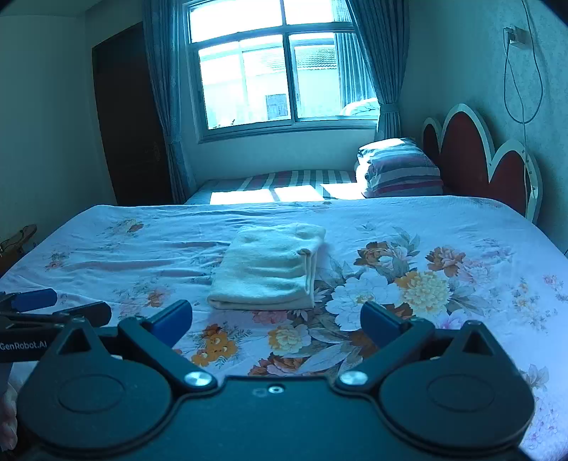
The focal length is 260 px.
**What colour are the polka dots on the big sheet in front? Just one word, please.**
Floral

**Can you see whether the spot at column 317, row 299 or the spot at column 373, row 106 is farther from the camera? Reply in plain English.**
That's the spot at column 373, row 106.

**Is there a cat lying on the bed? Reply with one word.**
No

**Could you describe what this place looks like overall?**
This is a bedroom with a large bed covered in a floral sheet, and a folded pale cloth lies on top of it. Behind it, sunlight comes through a window with curtains onto a striped surface. Dark gripper parts fill the bottom of the view.

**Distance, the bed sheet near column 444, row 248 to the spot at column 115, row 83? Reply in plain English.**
Looks like 3.09 m.

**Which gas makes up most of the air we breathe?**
Nitrogen

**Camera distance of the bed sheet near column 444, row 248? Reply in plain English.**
Maybe 0.55 m.

